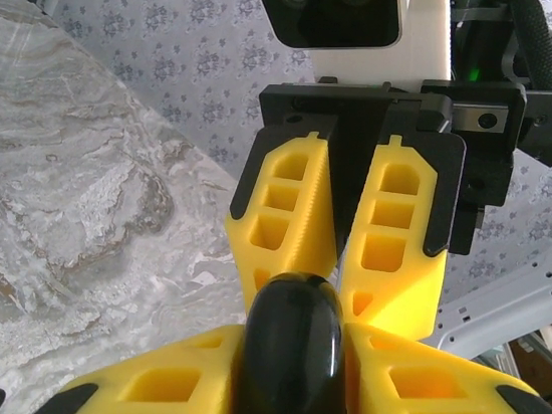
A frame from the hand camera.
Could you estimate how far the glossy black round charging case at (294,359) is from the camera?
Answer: 2.7 inches
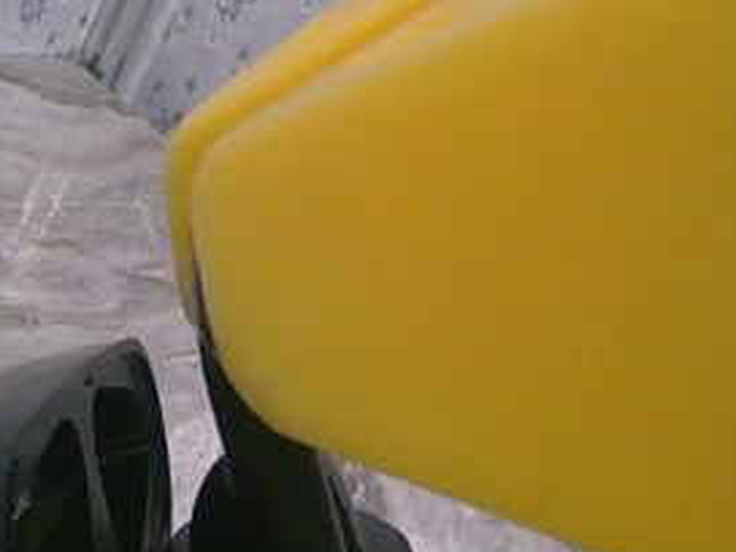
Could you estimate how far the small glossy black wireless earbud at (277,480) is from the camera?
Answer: 2.9 inches
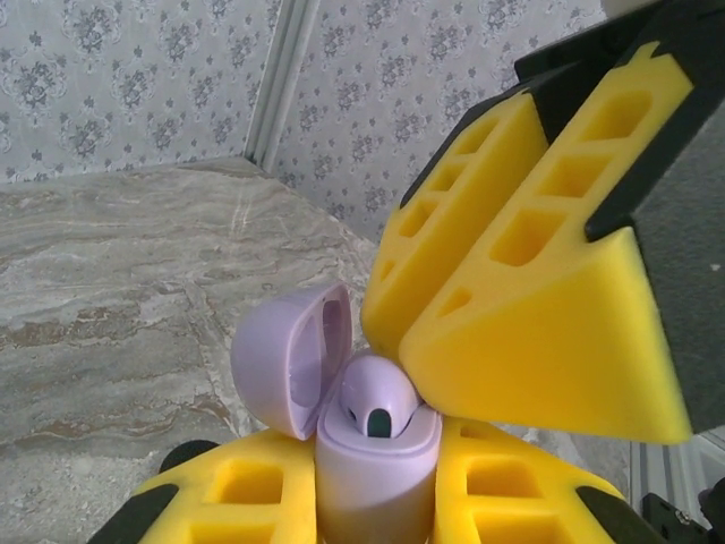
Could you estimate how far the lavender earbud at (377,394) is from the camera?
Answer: 2.7 inches
